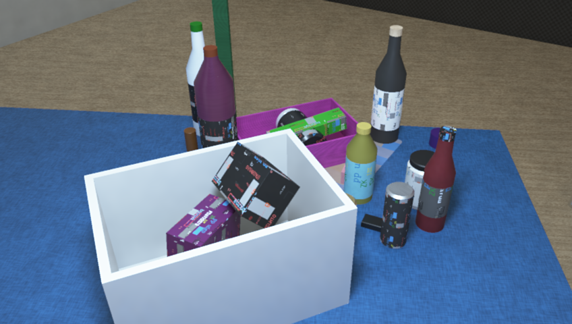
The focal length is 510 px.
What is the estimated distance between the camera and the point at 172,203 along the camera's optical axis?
945 mm

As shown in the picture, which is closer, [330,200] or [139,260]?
[330,200]

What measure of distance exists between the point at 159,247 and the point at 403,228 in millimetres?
476

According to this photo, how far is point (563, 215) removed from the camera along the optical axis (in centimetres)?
201.6

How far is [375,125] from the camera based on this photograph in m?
1.321

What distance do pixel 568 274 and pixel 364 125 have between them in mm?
1176

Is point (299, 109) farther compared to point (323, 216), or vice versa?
point (299, 109)

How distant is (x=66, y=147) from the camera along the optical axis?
1339 millimetres

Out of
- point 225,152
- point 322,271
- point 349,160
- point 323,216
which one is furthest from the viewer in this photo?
point 349,160

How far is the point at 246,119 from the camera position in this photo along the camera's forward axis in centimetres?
131.9

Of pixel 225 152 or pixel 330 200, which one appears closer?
pixel 330 200

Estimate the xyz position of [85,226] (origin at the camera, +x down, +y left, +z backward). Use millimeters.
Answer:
(137, 428, -1082)

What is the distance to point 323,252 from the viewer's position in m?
0.805

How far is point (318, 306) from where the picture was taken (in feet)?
2.868

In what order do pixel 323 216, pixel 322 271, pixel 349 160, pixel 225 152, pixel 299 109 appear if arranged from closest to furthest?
pixel 323 216 → pixel 322 271 → pixel 225 152 → pixel 349 160 → pixel 299 109

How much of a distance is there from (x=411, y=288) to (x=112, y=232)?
0.555 m

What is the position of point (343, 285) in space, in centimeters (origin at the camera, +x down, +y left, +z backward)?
(21.2, -9.9, -87.2)

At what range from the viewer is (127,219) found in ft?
3.030

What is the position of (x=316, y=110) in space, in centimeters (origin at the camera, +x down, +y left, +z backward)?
(-14.1, -8.2, -139.0)

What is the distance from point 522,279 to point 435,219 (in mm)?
191

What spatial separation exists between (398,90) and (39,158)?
0.925 m

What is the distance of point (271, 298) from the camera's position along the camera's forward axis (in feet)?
2.670

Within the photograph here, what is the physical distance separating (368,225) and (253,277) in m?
0.367
